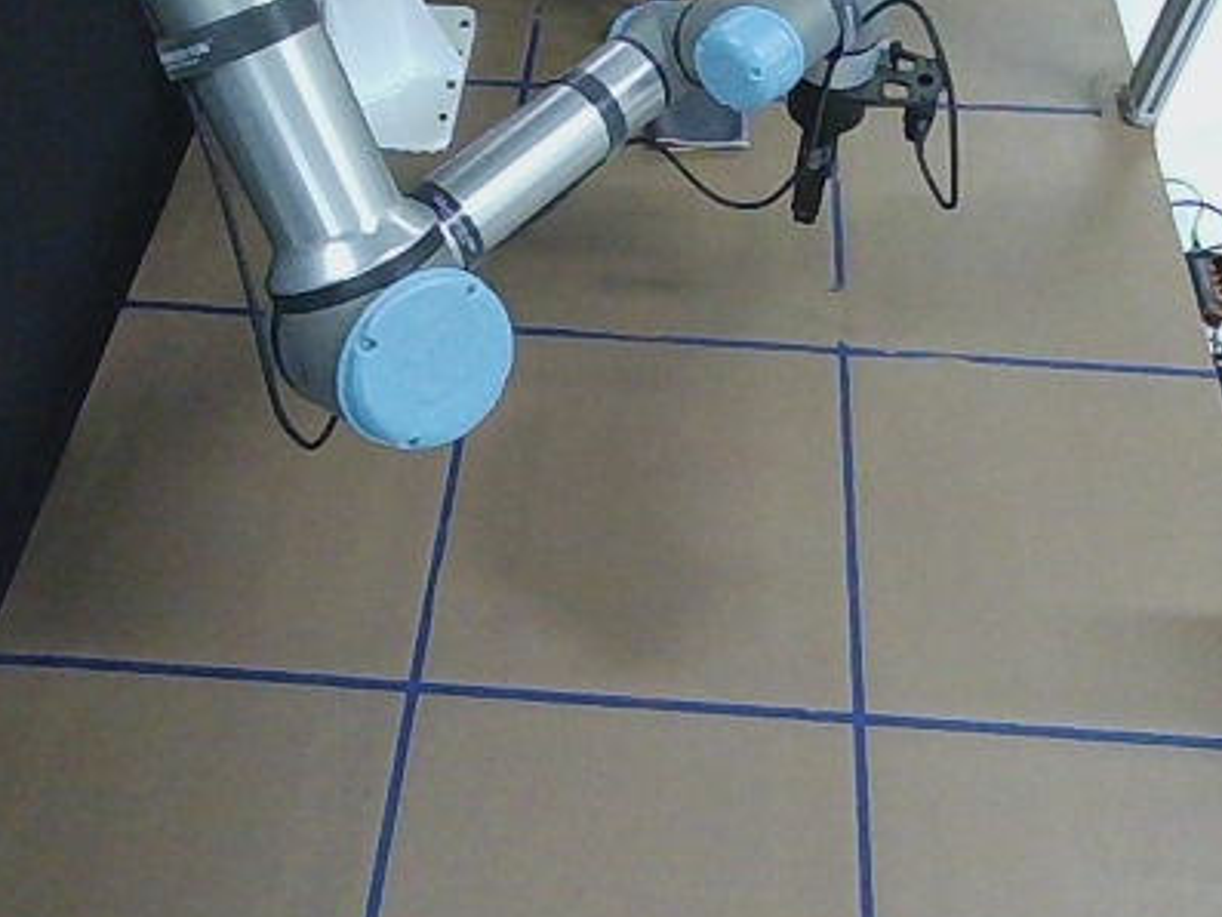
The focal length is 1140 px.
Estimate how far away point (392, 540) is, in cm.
111.0
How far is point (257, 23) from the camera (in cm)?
62.4
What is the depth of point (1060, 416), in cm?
119.3
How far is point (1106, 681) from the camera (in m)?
1.027
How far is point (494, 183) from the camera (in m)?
0.882
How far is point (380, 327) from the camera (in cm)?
66.7
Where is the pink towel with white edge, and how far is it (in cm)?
(691, 103), 97.1 cm
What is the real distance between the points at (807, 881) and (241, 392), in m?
0.736
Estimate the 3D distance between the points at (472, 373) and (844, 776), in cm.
51.9
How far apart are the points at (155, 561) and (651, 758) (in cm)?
51.0
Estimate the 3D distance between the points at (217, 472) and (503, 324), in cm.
55.9
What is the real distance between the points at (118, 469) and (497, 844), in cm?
54.2
